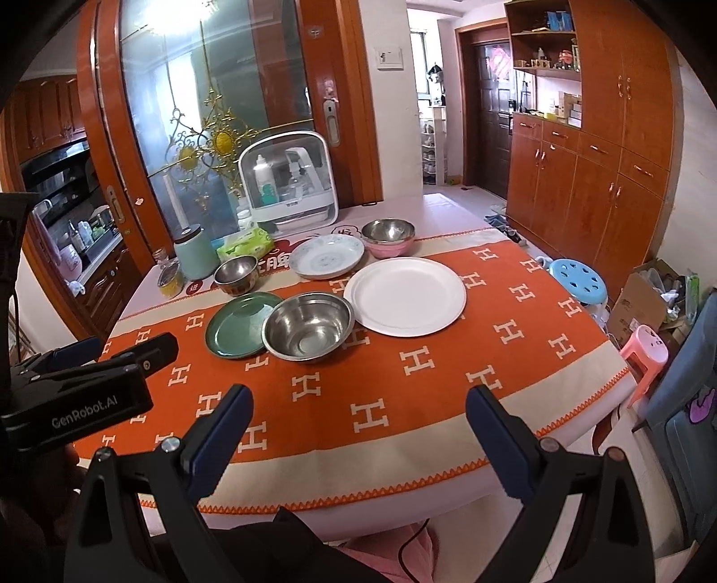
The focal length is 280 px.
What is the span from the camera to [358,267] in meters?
0.617

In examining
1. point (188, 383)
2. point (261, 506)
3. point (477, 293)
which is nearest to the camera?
point (261, 506)

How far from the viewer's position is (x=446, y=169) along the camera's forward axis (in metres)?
3.135

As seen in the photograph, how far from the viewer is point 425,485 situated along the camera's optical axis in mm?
271

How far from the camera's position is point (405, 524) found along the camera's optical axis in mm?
244

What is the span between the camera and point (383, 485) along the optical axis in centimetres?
27.7

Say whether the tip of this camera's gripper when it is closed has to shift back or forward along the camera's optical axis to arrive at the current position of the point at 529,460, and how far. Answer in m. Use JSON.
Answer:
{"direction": "back", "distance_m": 0.066}

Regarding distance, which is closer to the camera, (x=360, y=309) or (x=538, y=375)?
(x=538, y=375)

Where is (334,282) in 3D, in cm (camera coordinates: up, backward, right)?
(5.6, -58.6, -5.3)

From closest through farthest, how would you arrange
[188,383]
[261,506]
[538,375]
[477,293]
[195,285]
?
[261,506] < [538,375] < [188,383] < [477,293] < [195,285]

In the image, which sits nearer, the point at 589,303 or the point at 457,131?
the point at 589,303

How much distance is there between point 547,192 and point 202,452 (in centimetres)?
231.0

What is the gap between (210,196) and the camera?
2.619 feet

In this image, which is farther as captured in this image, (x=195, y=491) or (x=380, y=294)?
(x=380, y=294)

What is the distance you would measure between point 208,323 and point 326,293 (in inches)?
11.33

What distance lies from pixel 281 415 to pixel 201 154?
84.1 cm

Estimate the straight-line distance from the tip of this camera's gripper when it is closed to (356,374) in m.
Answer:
0.284

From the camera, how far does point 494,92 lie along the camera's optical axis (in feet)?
6.769

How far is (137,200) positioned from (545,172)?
243.1 cm

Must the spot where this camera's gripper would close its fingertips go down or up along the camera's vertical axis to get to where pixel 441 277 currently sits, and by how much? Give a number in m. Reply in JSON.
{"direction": "up", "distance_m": 0.099}

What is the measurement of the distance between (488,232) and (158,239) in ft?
3.642

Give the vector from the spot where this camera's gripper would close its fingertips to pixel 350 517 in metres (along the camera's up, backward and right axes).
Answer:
(-0.206, -0.121, -0.012)

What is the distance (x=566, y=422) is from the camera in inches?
11.14

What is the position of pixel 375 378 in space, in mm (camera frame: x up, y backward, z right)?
(-104, -396, 24)

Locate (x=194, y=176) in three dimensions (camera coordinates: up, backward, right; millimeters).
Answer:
(452, -731, -562)

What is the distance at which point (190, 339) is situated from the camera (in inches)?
19.84

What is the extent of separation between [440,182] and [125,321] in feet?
11.556
